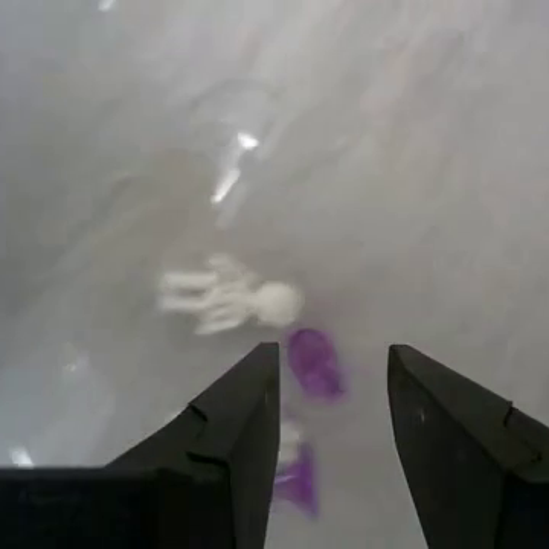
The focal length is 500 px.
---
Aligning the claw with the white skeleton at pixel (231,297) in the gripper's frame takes 1.0in to the left and 0.3in up.
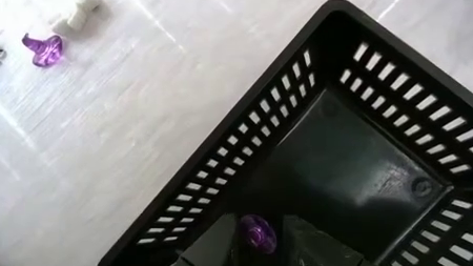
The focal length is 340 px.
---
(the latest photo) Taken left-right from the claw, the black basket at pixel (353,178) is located 2.1in to the right.
